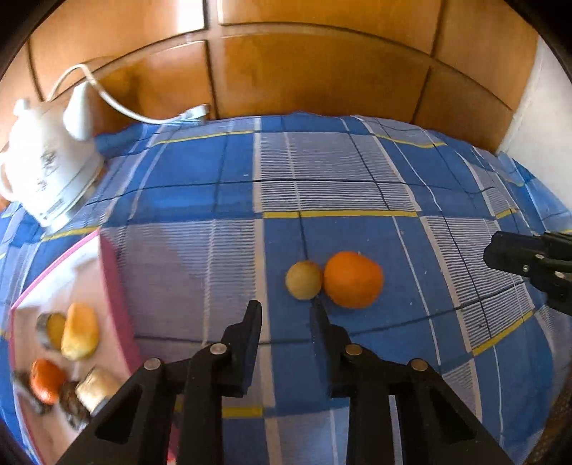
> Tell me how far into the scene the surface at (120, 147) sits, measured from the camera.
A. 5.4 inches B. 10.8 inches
B
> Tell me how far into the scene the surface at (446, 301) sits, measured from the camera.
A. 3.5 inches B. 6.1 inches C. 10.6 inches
B
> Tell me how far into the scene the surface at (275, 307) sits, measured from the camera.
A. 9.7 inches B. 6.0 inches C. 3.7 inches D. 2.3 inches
B
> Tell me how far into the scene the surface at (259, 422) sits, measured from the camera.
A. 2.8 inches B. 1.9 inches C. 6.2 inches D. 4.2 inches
D
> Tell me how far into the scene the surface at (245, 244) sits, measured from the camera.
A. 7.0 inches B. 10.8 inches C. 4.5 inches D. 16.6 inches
A
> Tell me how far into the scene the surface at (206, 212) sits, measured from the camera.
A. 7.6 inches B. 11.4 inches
A
